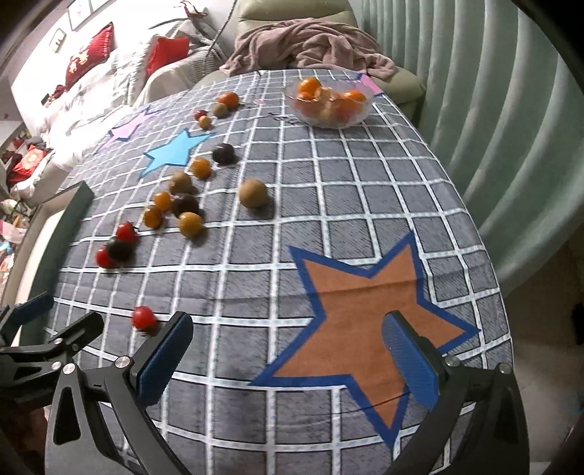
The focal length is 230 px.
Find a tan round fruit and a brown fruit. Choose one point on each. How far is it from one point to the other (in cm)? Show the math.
Tan round fruit: at (252, 192), depth ≈ 18.1 cm
Brown fruit: at (153, 213), depth ≈ 18.8 cm
Difference across the image ≈ 10.2 cm
Depth difference = 18.8 - 18.1 = 0.7 cm
Straight-line distance = sqrt(difference across the image^2 + depth difference^2) = sqrt(10.2^2 + 0.7^2) = 10.2 cm
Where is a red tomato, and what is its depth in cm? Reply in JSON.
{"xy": [142, 317], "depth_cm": 13.4}
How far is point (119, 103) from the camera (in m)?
1.045
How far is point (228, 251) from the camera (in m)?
0.174
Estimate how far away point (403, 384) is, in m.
0.108
